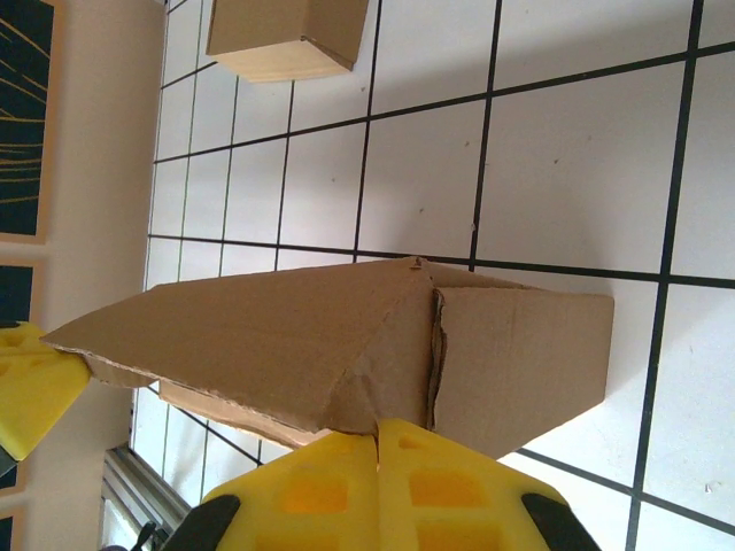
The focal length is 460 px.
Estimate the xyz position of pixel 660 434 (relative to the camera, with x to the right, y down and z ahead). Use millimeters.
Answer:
(132, 69, 202)

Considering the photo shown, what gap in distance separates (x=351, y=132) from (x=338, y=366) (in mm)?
292

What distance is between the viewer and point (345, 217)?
1.150 feet

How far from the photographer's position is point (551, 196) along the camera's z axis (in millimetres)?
241

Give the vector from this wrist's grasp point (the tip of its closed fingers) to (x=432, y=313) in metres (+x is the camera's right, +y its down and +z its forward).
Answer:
(0.014, -0.026, 0.019)

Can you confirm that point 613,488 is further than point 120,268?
No

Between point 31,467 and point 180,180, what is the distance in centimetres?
46.4

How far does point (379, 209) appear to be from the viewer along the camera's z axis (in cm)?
32.6

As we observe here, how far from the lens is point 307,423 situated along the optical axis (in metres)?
0.077

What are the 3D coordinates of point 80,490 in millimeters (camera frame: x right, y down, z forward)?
(-434, 319, 681)

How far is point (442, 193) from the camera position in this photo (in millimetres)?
289

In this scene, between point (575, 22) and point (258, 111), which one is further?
point (258, 111)

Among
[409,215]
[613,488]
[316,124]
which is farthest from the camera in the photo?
[316,124]

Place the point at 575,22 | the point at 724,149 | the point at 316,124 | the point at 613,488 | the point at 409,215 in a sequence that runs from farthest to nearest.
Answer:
the point at 316,124, the point at 409,215, the point at 575,22, the point at 613,488, the point at 724,149

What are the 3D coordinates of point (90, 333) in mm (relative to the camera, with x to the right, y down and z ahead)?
(-105, 20, 170)

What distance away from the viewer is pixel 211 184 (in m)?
0.501

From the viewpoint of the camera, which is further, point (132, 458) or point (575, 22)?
point (132, 458)

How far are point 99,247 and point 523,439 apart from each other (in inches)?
26.79

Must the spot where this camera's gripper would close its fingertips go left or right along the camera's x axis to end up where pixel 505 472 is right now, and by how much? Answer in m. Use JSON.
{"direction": "right", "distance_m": 0.019}

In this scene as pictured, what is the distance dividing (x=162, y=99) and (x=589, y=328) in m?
0.615

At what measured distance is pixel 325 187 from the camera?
0.368m

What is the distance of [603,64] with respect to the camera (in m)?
0.225

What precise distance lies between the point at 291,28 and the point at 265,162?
0.134 metres

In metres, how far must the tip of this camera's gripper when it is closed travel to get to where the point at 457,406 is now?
0.035

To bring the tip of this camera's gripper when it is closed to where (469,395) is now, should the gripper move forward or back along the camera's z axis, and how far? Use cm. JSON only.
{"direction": "forward", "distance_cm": 3.0}

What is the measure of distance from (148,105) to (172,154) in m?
0.175

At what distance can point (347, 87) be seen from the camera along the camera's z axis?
13.94 inches
